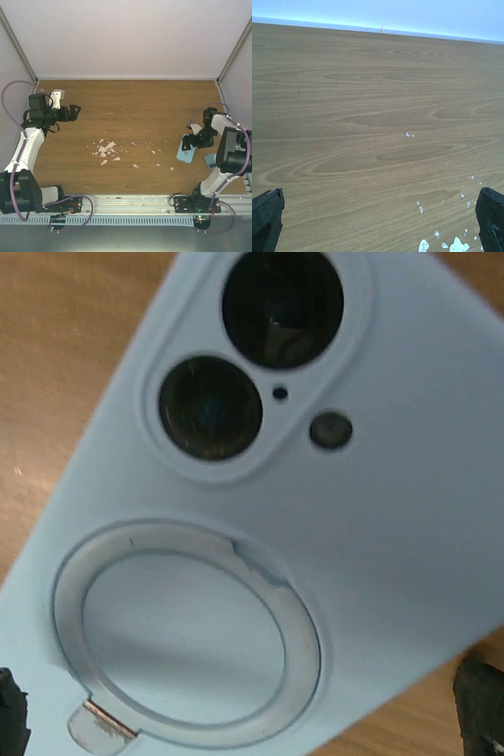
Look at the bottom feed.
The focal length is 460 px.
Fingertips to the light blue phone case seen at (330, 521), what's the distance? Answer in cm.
roughly 4.1 cm
